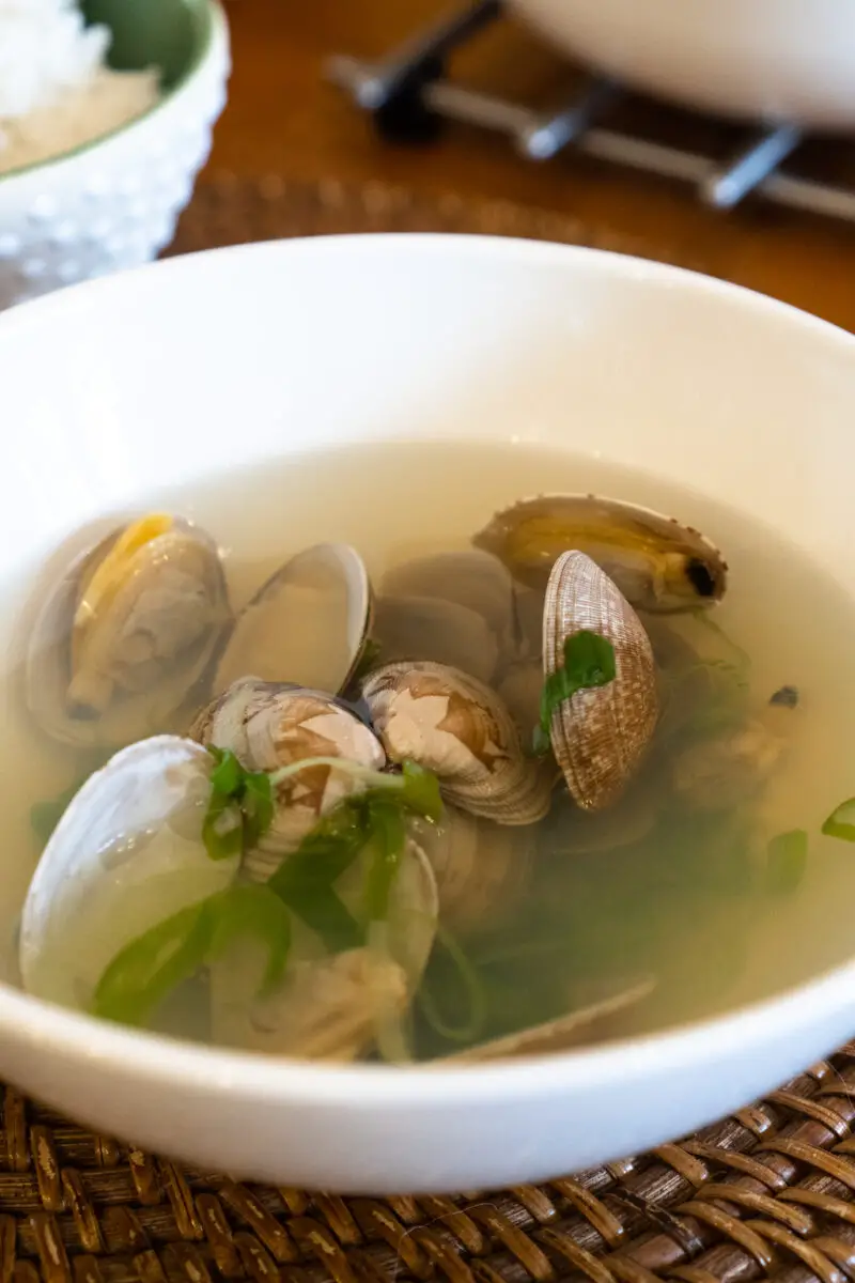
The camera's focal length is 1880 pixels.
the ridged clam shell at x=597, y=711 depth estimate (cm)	28.8
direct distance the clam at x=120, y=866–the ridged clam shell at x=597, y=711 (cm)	7.6
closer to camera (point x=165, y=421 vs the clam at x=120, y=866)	clam at x=120, y=866
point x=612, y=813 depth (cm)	29.8
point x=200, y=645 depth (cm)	32.4
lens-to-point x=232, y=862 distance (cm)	27.7
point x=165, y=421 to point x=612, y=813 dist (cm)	11.0
